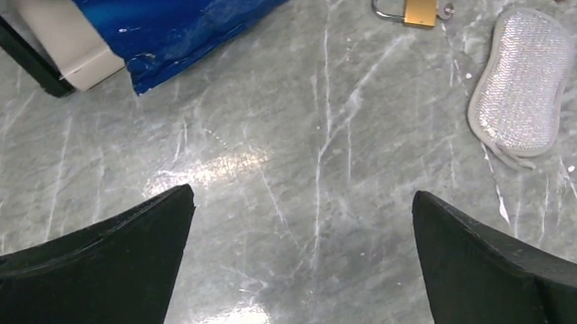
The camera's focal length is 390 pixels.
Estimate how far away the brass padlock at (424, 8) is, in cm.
40.9
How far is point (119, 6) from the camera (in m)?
0.301
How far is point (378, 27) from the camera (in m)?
0.393
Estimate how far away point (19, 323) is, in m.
0.065
